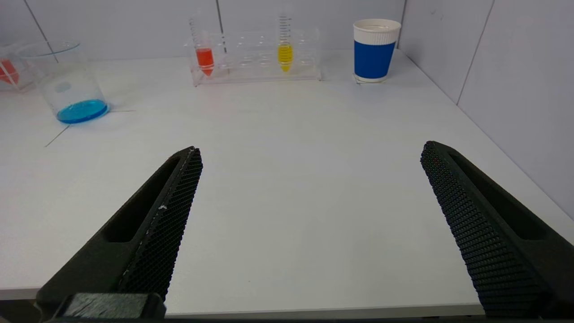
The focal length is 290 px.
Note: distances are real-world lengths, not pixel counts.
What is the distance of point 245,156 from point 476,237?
0.299m

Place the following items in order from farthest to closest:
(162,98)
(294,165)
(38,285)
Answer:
(162,98)
(294,165)
(38,285)

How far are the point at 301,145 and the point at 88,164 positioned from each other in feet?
0.879

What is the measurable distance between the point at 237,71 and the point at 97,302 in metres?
0.529

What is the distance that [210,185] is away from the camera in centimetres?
32.3

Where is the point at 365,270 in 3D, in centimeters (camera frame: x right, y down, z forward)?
(6.2, 8.5, 23.5)

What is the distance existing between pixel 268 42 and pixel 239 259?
54.9 cm

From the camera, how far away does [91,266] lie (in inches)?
2.73

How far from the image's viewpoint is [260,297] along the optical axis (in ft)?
0.726

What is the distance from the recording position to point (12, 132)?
0.435 meters

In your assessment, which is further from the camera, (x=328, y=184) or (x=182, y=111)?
(x=182, y=111)

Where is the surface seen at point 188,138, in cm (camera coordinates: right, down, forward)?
(-13.8, -3.6, 39.9)

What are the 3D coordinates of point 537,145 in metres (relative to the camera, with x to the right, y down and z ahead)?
(0.259, -0.021, 0.301)

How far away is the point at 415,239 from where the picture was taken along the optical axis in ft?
0.842

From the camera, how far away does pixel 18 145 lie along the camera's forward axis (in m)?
0.405

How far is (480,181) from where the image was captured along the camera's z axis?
0.318 ft

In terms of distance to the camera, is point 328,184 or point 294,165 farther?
point 294,165

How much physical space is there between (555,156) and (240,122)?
1.202 feet

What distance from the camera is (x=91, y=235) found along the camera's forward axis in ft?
0.902

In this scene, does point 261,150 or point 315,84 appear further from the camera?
point 315,84

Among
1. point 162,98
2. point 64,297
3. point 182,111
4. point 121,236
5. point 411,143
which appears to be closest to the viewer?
point 64,297

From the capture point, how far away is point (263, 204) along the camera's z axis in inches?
11.73

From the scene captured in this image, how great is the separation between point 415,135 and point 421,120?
42 millimetres
